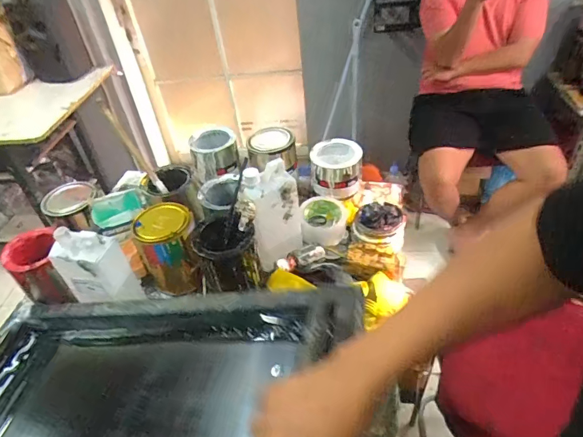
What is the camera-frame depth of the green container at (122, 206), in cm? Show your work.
Edges: (91, 216), (146, 202)
Actual span parallel to the image plane ≈ 11.4 cm
Span in the image = √((146 - 91)² + (216 - 202)²) = 57 px
Focal length ≈ 430 px
Distance from the camera = focal length · actual span / span in the image = 430 · 11.4 / 57 = 86.0 cm
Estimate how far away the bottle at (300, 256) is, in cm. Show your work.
Edges: (276, 267), (324, 249)
Actual span parallel to the image plane ≈ 9.9 cm
Span in the image = √((324 - 276)² + (267 - 249)²) = 51 px
Distance from the camera = focal length · actual span / span in the image = 430 · 9.9 / 51 = 83.5 cm
